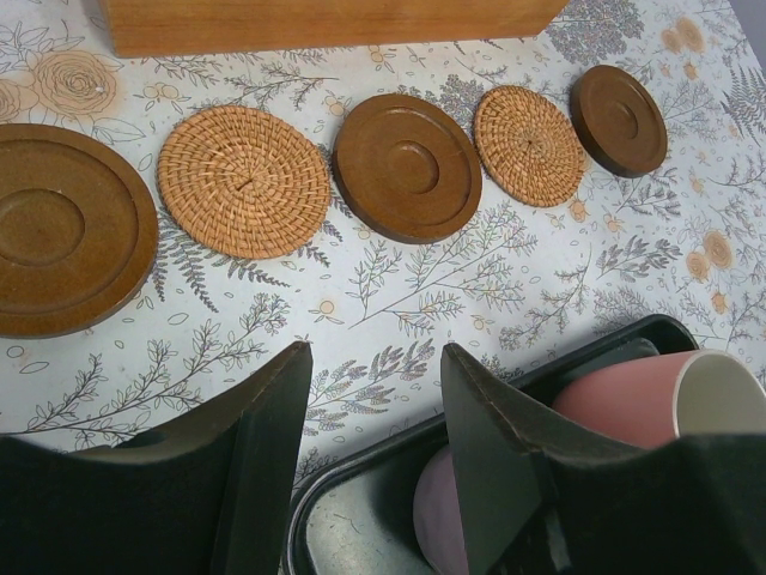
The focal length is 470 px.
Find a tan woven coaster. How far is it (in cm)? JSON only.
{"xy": [243, 180], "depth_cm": 27.5}
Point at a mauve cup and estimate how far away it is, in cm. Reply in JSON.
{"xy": [644, 401], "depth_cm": 24.3}
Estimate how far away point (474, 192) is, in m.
0.332
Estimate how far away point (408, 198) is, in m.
0.313
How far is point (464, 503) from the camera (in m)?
0.109
